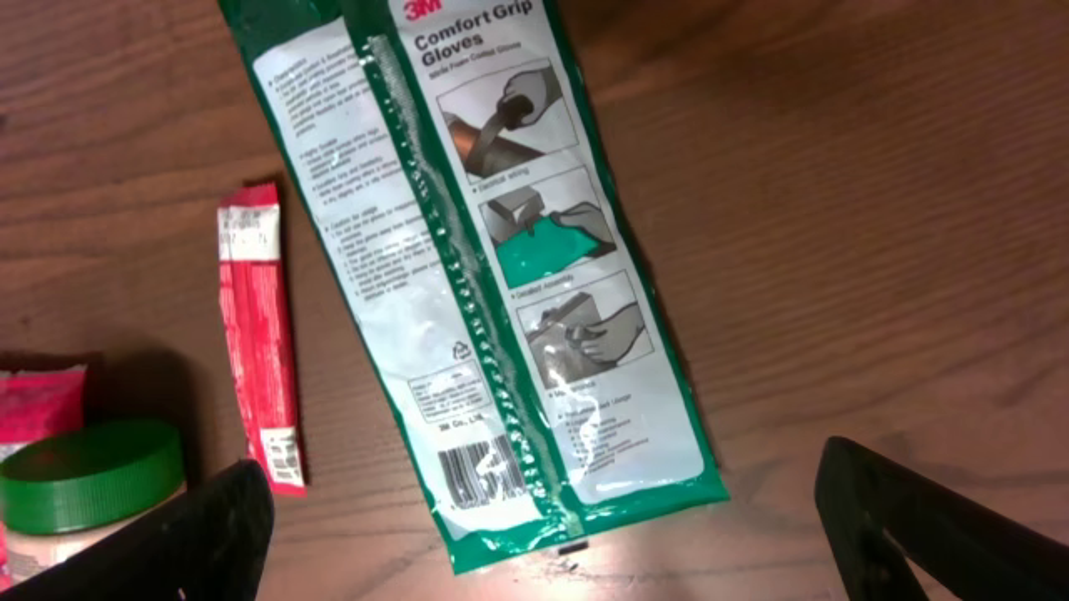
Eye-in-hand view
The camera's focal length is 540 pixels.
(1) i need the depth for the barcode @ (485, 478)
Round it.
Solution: 25 centimeters
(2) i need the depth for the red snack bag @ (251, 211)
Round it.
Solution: 25 centimeters
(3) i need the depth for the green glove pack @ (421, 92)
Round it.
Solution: 23 centimeters
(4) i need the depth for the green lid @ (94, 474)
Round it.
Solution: 23 centimeters
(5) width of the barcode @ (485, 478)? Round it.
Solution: 4 centimeters
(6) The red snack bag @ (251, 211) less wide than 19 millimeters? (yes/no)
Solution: no
